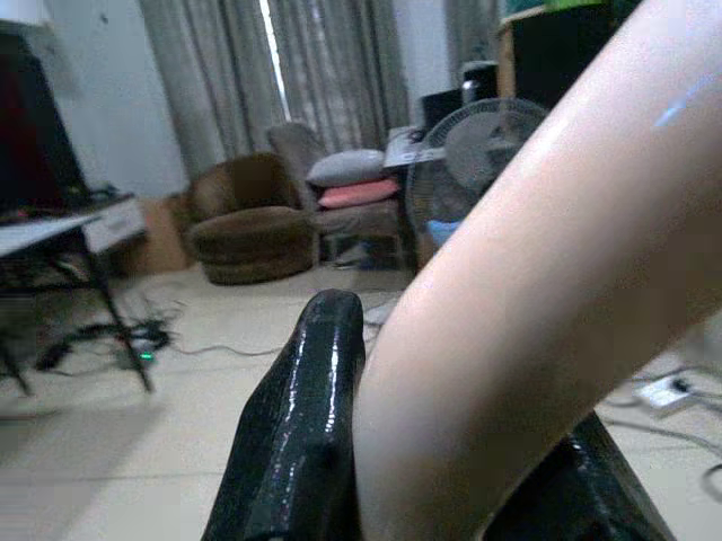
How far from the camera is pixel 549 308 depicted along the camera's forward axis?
73 mm

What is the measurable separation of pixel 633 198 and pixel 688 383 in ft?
4.266

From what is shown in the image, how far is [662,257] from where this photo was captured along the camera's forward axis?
6.6cm

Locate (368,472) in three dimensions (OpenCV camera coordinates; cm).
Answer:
(0.1, 2.9, 6.5)

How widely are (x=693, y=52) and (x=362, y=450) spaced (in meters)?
0.073

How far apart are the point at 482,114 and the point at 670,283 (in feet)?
3.386

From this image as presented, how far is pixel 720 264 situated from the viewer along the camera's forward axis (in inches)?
2.52

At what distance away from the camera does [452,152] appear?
1035 mm

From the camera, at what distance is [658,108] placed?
0.215 ft

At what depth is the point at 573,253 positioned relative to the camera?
71 mm

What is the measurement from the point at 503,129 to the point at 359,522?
1067 mm

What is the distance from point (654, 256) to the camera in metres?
0.066

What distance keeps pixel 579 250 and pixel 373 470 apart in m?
0.045

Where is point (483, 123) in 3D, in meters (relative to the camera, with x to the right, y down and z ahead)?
(0.273, -0.318, 1.018)

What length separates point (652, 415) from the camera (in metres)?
1.030

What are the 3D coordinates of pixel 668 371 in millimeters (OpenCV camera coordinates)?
(776, 267, 1149)

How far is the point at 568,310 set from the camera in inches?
2.84

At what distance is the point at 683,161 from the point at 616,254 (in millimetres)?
15
